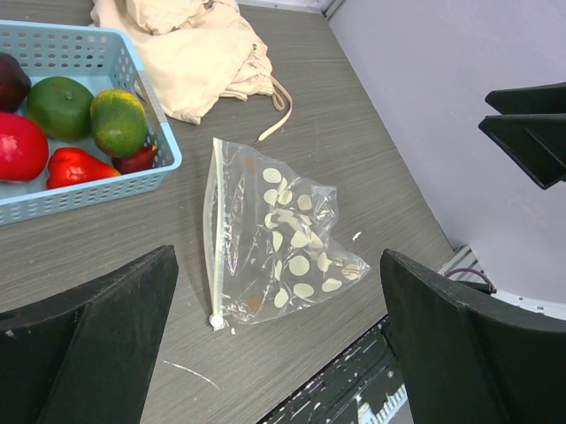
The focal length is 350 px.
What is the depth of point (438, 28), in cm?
76.6
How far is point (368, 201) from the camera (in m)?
0.724
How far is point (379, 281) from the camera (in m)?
0.657
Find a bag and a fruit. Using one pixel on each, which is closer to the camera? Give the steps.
Bag: at (276, 264), depth ≈ 48.4 cm
Fruit: at (59, 101), depth ≈ 39.7 cm
Compare the depths: 39.7 < 48.4
Closer to the camera: fruit
